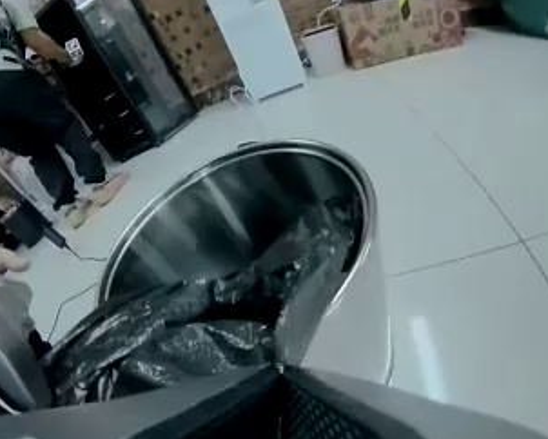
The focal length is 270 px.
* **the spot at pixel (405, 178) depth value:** 0.599 metres
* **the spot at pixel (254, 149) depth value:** 0.254 metres
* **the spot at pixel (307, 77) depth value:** 1.450 metres
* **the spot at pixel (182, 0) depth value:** 1.382 metres
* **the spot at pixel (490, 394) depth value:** 0.256 metres
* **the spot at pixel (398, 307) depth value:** 0.400 metres
